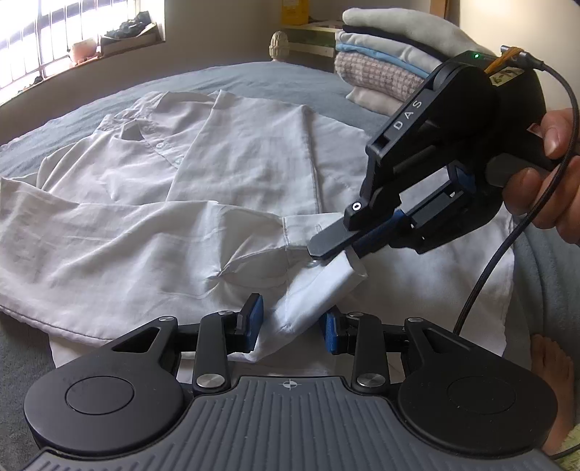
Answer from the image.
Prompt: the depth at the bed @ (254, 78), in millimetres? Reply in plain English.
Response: The bed @ (254, 78) lies at roughly 609 millimetres from the camera.

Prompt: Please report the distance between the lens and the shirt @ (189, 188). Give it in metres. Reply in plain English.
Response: The depth of the shirt @ (189, 188) is 0.233 metres.

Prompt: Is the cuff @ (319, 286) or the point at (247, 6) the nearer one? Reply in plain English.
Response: In the depth comparison of the cuff @ (319, 286) and the point at (247, 6), the closer one is the cuff @ (319, 286).

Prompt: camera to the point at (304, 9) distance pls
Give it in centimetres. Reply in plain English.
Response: The depth of the point at (304, 9) is 116.9 centimetres.

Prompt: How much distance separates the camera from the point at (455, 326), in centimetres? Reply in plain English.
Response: The depth of the point at (455, 326) is 15.2 centimetres.

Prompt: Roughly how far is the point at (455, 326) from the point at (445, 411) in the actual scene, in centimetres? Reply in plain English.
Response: In the real scene, the point at (455, 326) and the point at (445, 411) are separated by 13.3 centimetres, point to point.

